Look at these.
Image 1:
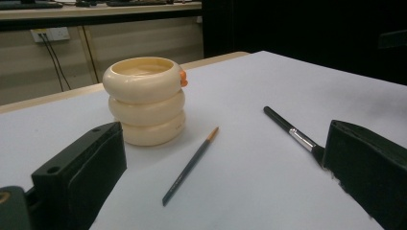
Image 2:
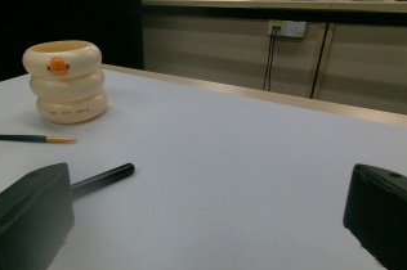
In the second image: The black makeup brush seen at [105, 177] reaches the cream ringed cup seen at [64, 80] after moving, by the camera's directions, 0.08 m to the left, 0.12 m up and 0.09 m forward.
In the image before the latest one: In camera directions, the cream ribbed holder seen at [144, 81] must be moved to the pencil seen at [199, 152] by 0.06 m to the right, 0.09 m down and 0.03 m forward.
